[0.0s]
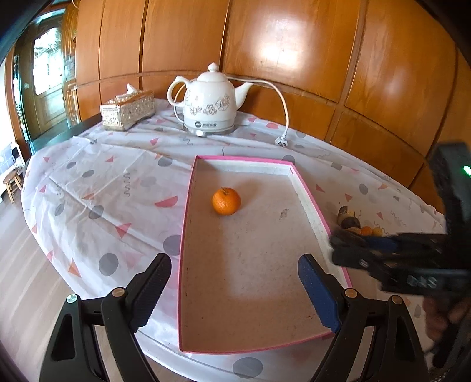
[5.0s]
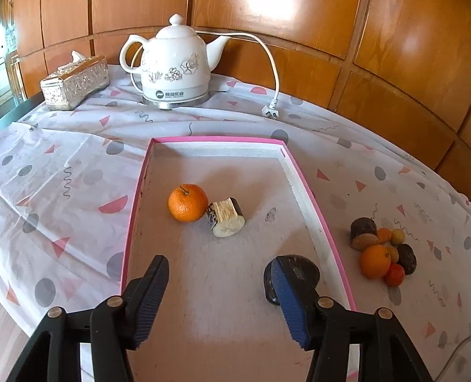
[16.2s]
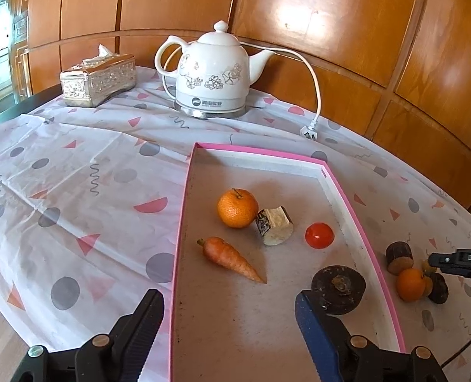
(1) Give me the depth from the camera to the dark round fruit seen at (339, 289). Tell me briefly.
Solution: The depth is 17.5 centimeters.
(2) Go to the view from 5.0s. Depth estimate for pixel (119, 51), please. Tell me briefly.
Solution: It's 50.0 centimeters away.
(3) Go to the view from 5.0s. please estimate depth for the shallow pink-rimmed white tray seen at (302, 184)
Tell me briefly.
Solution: I'd estimate 25.1 centimeters.
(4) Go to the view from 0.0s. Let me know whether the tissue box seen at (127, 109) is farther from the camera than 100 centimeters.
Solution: no
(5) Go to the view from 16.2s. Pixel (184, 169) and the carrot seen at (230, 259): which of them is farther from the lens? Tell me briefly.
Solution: Pixel (184, 169) is the farther one.
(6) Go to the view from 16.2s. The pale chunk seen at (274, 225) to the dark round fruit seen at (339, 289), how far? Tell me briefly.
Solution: Close to 8.1 centimeters.
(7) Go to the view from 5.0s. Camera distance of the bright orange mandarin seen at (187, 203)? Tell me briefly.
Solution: 19.7 centimeters or so.
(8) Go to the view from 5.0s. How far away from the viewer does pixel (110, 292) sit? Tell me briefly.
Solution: The camera is 15.3 centimeters from pixel (110, 292).
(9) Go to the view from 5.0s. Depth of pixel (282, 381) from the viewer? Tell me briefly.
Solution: Looks like 12.1 centimeters.
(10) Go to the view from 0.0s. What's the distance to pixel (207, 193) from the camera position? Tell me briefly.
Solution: 28.6 centimeters from the camera.
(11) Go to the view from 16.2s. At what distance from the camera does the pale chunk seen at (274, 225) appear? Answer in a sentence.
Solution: The camera is 21.2 centimeters from the pale chunk seen at (274, 225).
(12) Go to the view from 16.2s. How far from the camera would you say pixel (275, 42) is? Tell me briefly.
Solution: Pixel (275, 42) sits about 46.7 centimeters away.
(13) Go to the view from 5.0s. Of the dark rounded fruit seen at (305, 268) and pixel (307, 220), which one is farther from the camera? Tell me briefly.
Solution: Looks like pixel (307, 220).
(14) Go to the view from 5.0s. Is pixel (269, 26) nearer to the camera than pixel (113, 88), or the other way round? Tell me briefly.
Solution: Looks like pixel (269, 26).
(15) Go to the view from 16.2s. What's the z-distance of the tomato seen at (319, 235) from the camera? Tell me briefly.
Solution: Close to 22.4 centimeters.
